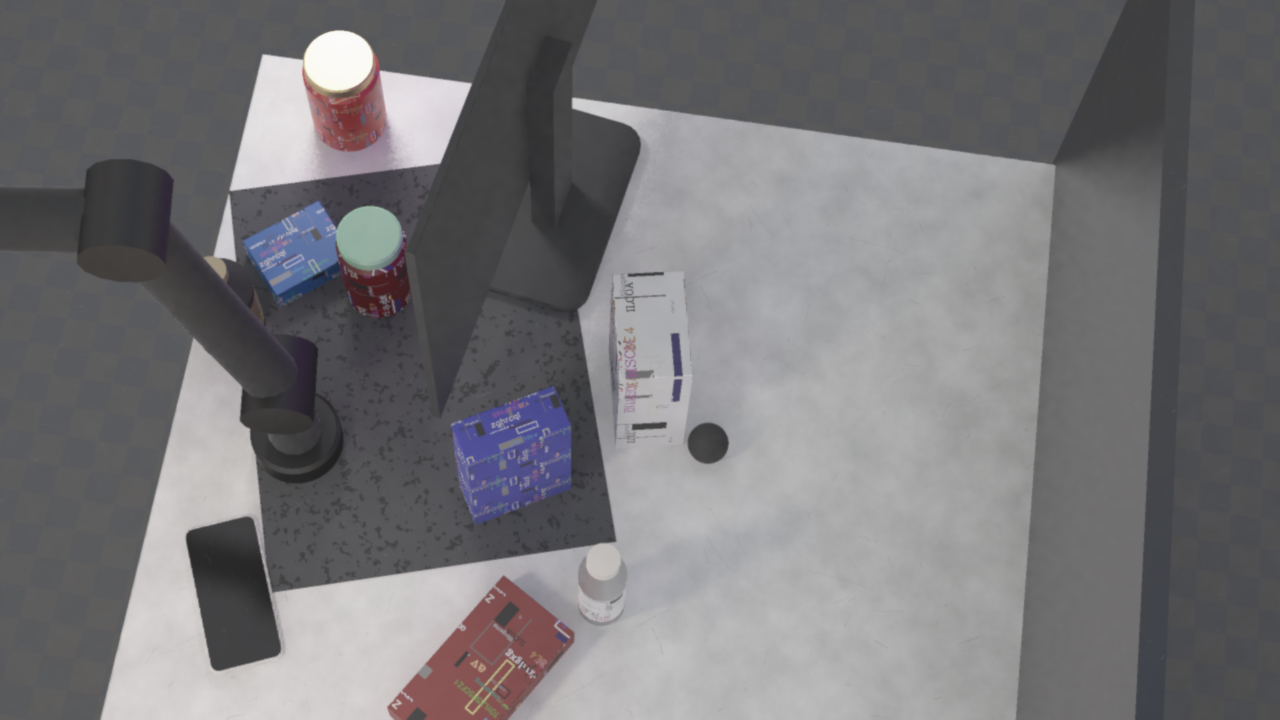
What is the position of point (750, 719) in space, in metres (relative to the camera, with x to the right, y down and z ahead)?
(0.102, 0.331, 1.916)

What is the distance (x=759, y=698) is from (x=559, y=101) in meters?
0.578

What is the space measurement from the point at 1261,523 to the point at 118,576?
145.3cm

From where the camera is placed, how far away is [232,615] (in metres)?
1.930

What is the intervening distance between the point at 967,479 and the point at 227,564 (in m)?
0.710

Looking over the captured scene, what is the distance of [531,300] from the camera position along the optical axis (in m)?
2.060

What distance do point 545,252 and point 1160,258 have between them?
0.691 meters

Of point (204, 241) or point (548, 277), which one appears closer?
point (548, 277)

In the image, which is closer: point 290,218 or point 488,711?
point 488,711

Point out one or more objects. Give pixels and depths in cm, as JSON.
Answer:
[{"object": "box", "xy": [296, 253], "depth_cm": 205.0}]

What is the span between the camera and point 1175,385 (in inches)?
61.31

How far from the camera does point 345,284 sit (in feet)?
6.616

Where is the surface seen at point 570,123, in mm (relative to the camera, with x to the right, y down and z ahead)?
(-66, -226, 1987)

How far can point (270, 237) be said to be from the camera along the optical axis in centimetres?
205.6

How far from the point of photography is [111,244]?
1.517 metres

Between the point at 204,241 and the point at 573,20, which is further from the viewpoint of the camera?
the point at 204,241

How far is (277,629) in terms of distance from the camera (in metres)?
1.926

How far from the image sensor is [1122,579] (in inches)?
61.47
